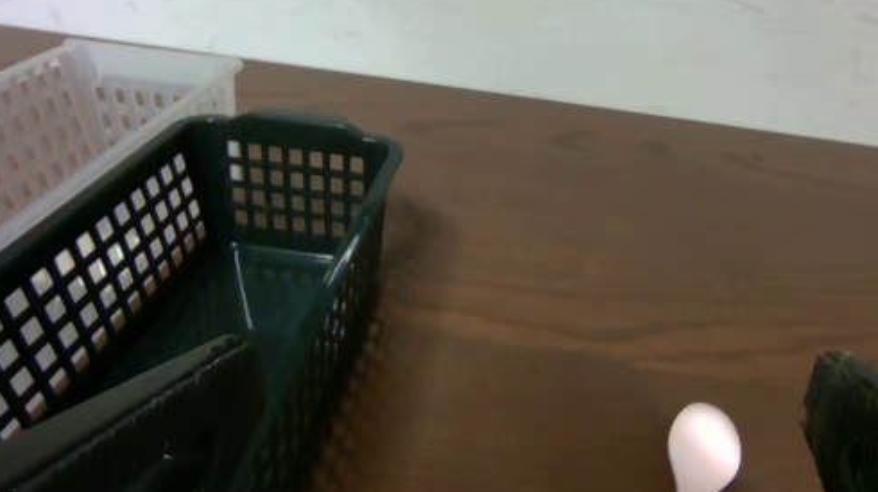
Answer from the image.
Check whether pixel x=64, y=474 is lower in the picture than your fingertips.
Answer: yes
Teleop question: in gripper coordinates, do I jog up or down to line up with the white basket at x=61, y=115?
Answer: down
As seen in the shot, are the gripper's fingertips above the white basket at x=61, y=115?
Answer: no
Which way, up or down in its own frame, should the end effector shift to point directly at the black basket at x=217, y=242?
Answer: down
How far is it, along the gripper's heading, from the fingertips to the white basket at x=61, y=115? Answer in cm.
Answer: 28 cm
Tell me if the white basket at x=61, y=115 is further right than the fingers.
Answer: no
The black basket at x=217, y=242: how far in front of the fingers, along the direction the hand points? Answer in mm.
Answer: 227 mm
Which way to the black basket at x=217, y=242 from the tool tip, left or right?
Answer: left
